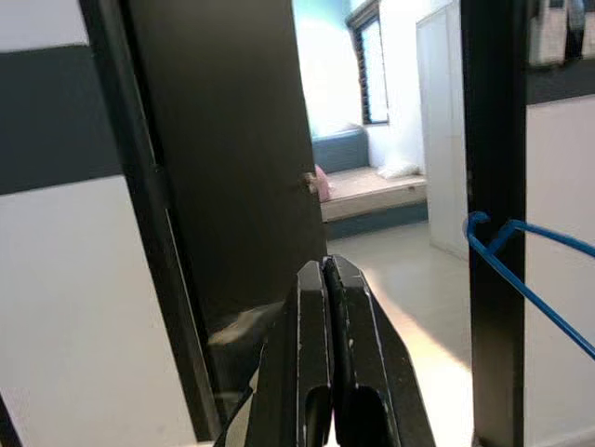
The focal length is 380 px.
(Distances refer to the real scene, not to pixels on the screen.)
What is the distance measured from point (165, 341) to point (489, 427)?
0.891 meters

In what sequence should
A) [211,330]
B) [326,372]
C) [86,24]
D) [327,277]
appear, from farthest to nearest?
[211,330]
[86,24]
[327,277]
[326,372]

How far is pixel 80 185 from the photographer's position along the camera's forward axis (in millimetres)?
657

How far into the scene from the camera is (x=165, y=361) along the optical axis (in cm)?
75.9

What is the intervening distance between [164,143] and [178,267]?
0.264 metres

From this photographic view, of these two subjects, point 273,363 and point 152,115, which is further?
point 152,115

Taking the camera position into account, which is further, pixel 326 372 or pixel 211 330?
pixel 211 330

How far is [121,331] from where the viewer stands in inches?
28.67

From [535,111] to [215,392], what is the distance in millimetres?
985

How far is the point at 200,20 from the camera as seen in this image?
2.669ft

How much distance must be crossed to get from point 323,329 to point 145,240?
0.696 m

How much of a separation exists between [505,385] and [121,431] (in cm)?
89.3

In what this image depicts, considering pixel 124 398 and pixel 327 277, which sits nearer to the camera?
pixel 327 277

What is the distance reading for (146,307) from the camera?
0.730m

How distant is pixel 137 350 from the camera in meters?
0.742

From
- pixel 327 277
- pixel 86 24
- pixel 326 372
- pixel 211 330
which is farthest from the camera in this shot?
pixel 211 330

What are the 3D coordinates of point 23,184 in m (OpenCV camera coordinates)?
(-0.467, -0.063, 0.636)

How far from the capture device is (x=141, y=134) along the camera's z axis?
67.9 centimetres

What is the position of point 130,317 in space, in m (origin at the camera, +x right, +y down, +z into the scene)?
(-0.326, 0.183, 0.727)

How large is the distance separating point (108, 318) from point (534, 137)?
914 millimetres

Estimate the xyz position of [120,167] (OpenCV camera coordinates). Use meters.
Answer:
(-0.318, -0.097, 0.668)

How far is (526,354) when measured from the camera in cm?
91.6

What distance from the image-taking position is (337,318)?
0.077m
